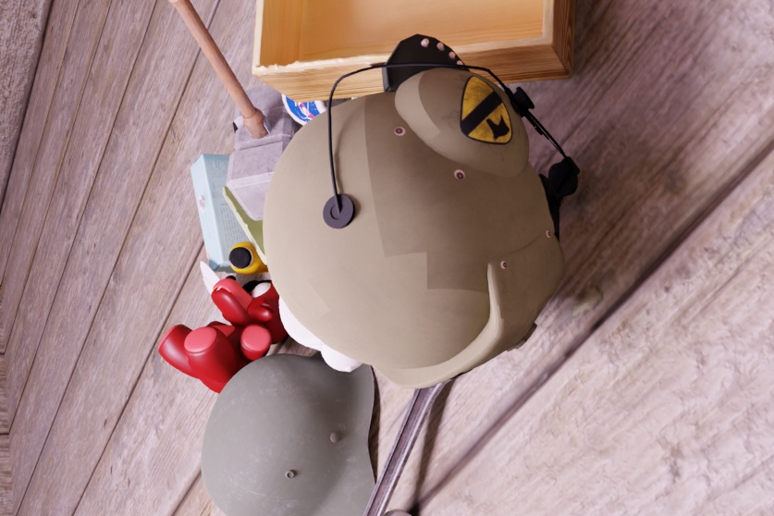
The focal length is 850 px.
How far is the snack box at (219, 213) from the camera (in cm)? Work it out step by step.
Edge pixels: (203, 154), (230, 271)
Physical size ≈ 17.7 cm
Size in the image = √((230 - 203)² + (271 - 154)²) = 120 px
Distance = focal length × physical size / size in the image = 850 × 17.7 / 120 = 125.4 cm
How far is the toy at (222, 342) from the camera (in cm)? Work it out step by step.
Edge pixels: (274, 286), (187, 375)
Physical size ≈ 16.0 cm
Size in the image = √((274 - 187)² + (375 - 286)²) = 124 px
Distance = focal length × physical size / size in the image = 850 × 16.0 / 124 = 109.7 cm
